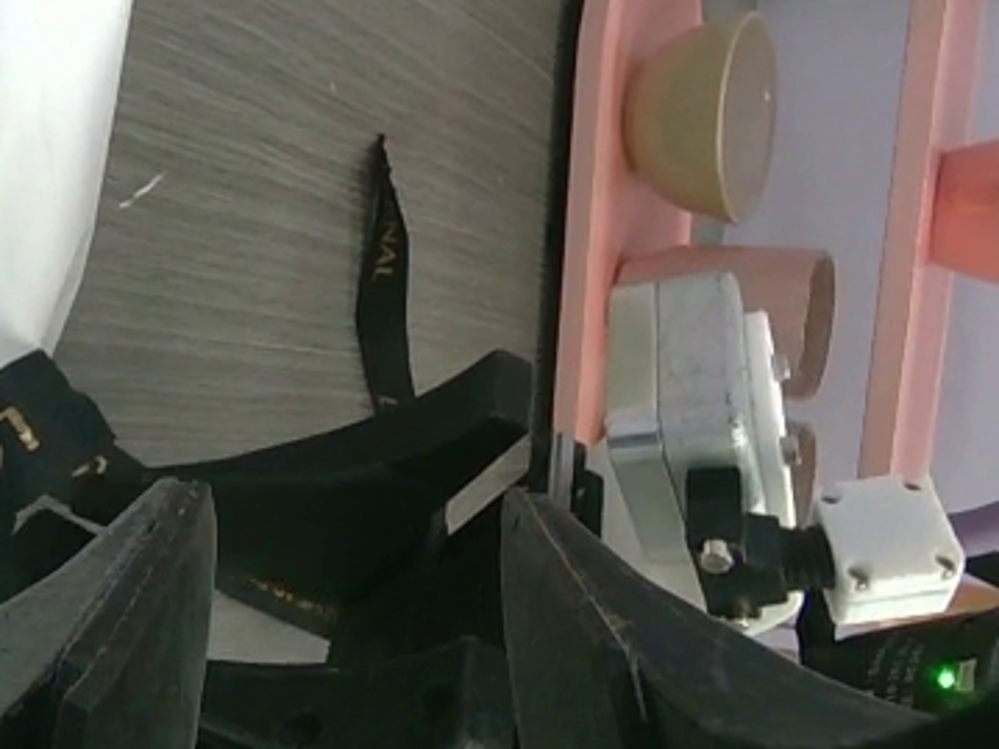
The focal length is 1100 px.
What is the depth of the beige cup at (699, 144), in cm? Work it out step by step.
True size ~ 9.8 cm
Edge pixels: (699, 29), (699, 213)
Size in pixels = 213 - 29 = 184 px
Depth = focal length * true size / size in pixels = 1100 * 9.8 / 184 = 58.6 cm
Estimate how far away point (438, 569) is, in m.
0.252
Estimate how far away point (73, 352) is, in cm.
33.4
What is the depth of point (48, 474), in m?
0.213
